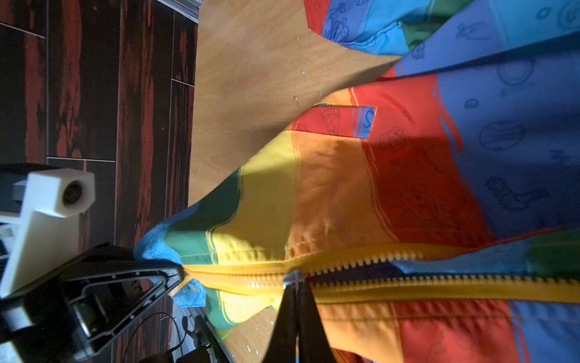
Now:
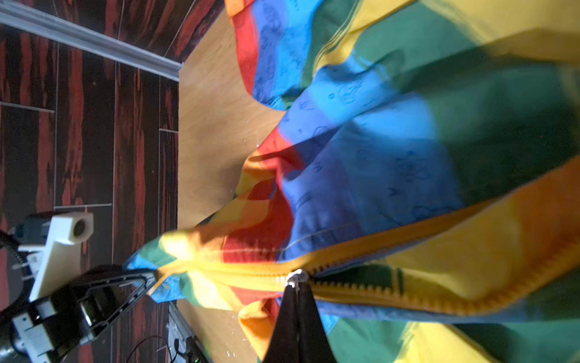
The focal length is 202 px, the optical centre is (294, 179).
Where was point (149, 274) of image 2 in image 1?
[172, 271]
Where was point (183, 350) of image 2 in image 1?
[191, 328]
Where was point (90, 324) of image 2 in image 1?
[88, 334]
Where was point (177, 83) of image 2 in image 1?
[194, 23]
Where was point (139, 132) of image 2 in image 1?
[148, 79]
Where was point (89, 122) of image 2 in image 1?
[88, 58]
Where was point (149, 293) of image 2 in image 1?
[171, 294]
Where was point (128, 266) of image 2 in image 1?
[143, 254]
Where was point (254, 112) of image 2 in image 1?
[318, 60]
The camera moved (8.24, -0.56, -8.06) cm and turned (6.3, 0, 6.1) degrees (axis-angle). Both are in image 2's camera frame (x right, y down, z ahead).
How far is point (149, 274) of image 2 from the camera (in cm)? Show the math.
Match in image 1: (172, 271)
Lens distortion: small
With the camera's turn undone = (172, 271) rotated by (-6.3, 0, -6.1) degrees = (177, 313)
Disparity in y = 313 - 274 = 39 px
Pixels from centre = 313 - 179 = 134 px
Depth = (focal length * move down - pixels from centre * move ahead) / disparity = (202 * (-0.56) - 134 * (-8.06)) / 39 = (-113.12 - (-1080.04)) / 39 = 966.92 / 39 = 24.8 cm
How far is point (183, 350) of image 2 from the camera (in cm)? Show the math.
Match in image 1: (191, 328)
Lens distortion: small, but non-square pixels can throw off triangulation
Depth ≈ 52.8 cm
